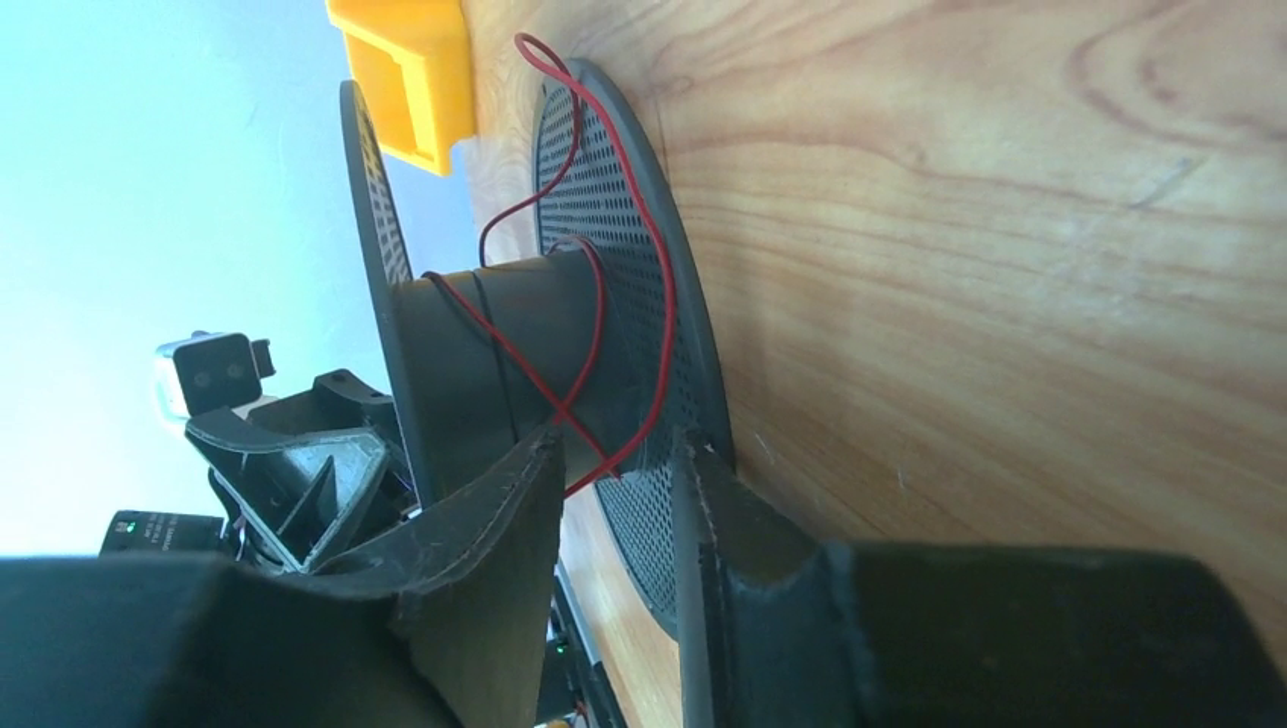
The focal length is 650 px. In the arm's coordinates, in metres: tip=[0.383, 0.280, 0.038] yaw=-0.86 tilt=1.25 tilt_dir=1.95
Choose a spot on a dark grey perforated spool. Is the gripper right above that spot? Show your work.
Dark grey perforated spool: at (588, 208)
Where the gripper would land: (706, 417)
Offset right in the picture ≈ -0.078 m
Offset up in the picture ≈ 0.028 m
Picture right, in the arm's axes = (cos(yaw), sin(yaw)) = (cos(-0.86), sin(-0.86)) = (0.652, -0.758)
Picture up, in the arm's axes = (-sin(yaw), cos(yaw)) = (0.758, 0.652)
Move = offset right · picture right + offset up · picture up = -0.078 · (0.652, -0.758) + 0.028 · (0.758, 0.652) = (-0.030, 0.077) m
Target = tip + move = (0.383, 0.280) + (-0.030, 0.077) = (0.353, 0.357) m
Length of the move = √((-0.030)² + 0.077²) = 0.083 m
Lined up (within 0.02 m)? 0.083 ≥ 0.02, so no
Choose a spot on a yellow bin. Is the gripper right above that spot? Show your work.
Yellow bin: at (404, 34)
Where the gripper would land: (706, 417)
Offset right in the picture ≈ -0.338 m
Offset up in the picture ≈ 0.055 m
Picture right, in the arm's axes = (cos(yaw), sin(yaw)) = (cos(-0.86), sin(-0.86)) = (0.652, -0.758)
Picture up, in the arm's axes = (-sin(yaw), cos(yaw)) = (0.758, 0.652)
Move = offset right · picture right + offset up · picture up = -0.338 · (0.652, -0.758) + 0.055 · (0.758, 0.652) = (-0.179, 0.292) m
Target = tip + move = (0.383, 0.280) + (-0.179, 0.292) = (0.204, 0.572) m
Length of the move = √((-0.179)² + 0.292²) = 0.342 m
Lined up (within 0.02 m)? 0.342 ≥ 0.02, so no
